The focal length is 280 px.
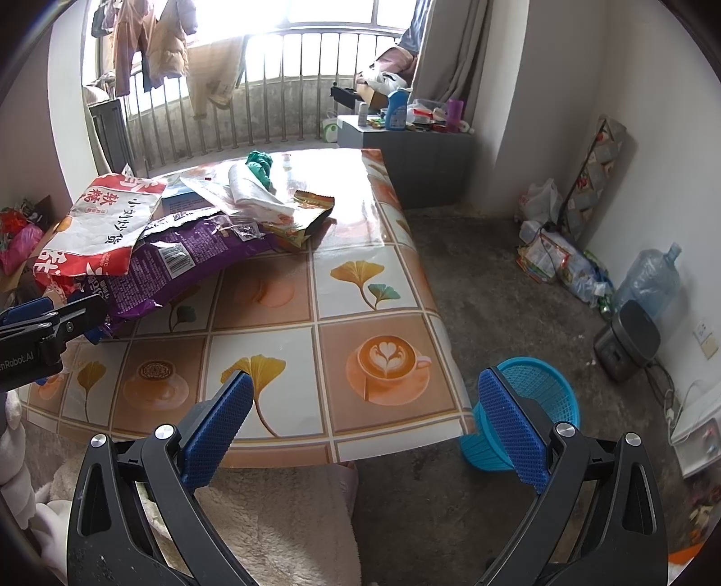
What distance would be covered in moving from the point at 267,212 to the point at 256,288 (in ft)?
0.283

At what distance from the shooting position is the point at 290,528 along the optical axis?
0.148 m

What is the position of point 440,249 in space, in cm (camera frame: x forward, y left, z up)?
(109.8, -28.8, 19.3)

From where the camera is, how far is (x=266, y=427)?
0.554ft

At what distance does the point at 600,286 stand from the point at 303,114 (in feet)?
7.868

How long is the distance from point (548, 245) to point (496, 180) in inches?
16.01

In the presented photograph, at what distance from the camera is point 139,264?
0.599 ft

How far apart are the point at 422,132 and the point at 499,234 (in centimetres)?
61.0

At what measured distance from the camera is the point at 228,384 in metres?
0.092

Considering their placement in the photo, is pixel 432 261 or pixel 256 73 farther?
pixel 256 73

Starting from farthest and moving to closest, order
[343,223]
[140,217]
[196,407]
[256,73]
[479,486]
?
[256,73], [479,486], [343,223], [140,217], [196,407]

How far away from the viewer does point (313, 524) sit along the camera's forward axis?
0.163 metres

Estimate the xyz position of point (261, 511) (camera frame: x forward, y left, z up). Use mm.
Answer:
(147, 79, -157)

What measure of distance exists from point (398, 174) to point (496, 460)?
1.109 metres

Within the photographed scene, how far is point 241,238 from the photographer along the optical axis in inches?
9.66

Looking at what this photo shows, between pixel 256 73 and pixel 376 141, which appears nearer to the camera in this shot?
pixel 376 141

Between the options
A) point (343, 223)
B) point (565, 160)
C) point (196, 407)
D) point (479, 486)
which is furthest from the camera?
point (565, 160)

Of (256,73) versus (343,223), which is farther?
(256,73)

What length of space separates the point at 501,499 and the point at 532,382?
0.306m

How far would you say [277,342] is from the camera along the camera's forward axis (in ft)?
0.715

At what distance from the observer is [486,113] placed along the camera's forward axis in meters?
1.058

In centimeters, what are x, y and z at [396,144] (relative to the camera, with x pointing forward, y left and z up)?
(101.9, -11.1, 62.8)

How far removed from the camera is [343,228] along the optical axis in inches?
13.08
